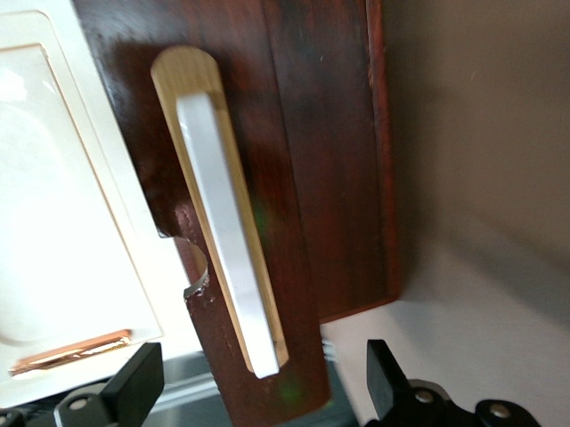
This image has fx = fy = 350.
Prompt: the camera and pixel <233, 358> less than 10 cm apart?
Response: No

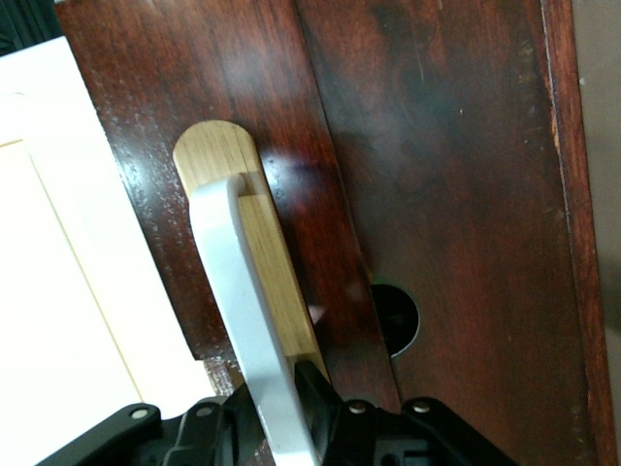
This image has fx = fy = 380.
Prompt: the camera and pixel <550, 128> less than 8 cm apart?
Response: No

